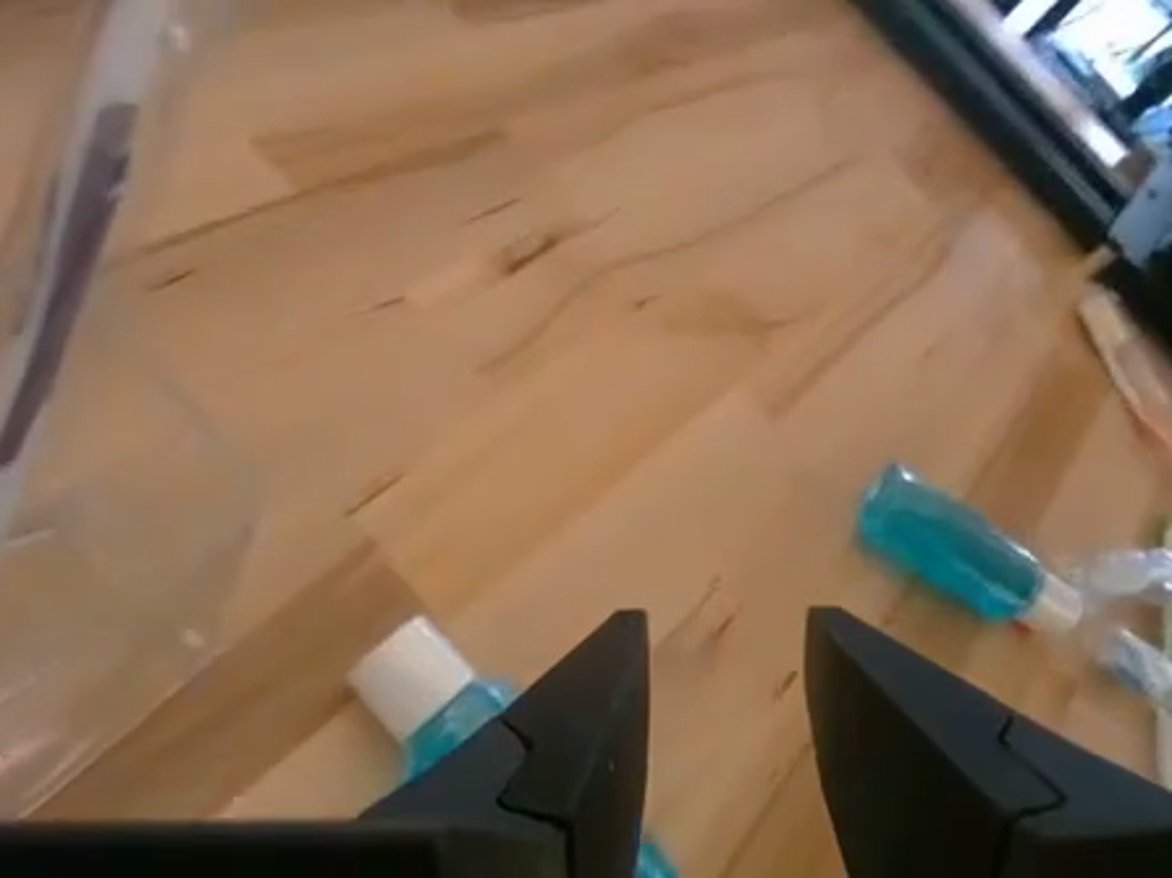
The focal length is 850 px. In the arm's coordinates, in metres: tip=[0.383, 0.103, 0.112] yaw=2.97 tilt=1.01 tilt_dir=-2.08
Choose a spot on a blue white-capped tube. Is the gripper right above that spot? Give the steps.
Blue white-capped tube: pixel (431, 695)
Spot straight below the gripper: (456, 811)
Gap right in the image: about -0.013 m
Gap up in the image: about 0.022 m
Image right, in the arm's axes = (cos(yaw), sin(yaw)) = (cos(2.97), sin(2.97)) = (-0.985, 0.171)
Image up, in the arm's axes = (-sin(yaw), cos(yaw)) = (-0.171, -0.985)
Move = gap right * image right + gap up * image up = -0.013 * (-0.985, 0.171) + 0.022 * (-0.171, -0.985) = (0.009, -0.024) m
Target = tip + move = (0.383, 0.103) + (0.009, -0.024) = (0.392, 0.079) m
Distance to move = sqrt(0.009^2 + (-0.024)^2) = 0.026 m
Lined up (within 0.02 m)? 0.026 >= 0.02, so no
